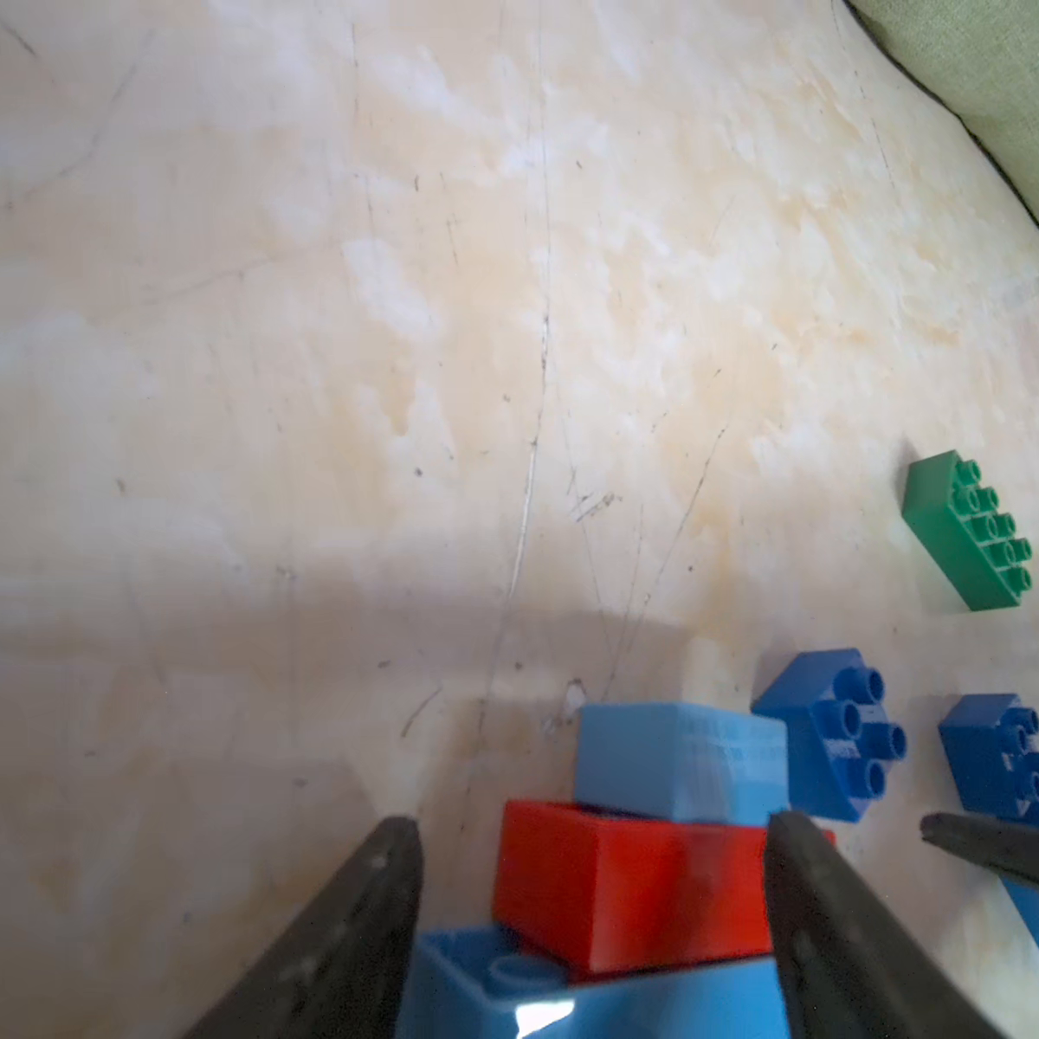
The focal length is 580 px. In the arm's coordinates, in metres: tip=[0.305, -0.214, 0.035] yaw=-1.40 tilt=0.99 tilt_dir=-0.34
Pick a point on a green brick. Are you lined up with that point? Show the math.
Green brick: at (954, 517)
Where the gripper would land, going straight down: (590, 844)
Gap right in the image ≈ 0.185 m
Gap up in the image ≈ 0.094 m
Image right, in the arm's axes = (cos(yaw), sin(yaw)) = (cos(-1.40), sin(-1.40)) = (0.170, -0.985)
Image up, in the arm's axes = (-sin(yaw), cos(yaw)) = (0.985, 0.170)
Move = gap right × image right + gap up × image up = 0.185 × (0.170, -0.985) + 0.094 × (0.985, 0.170) = (0.124, -0.166) m
Goal = tip + move = (0.305, -0.214) + (0.124, -0.166) = (0.429, -0.380) m
Length of the move = √(0.124² + (-0.166)²) = 0.207 m
Lined up (within 0.02 m)? 0.207 ≥ 0.02, so no
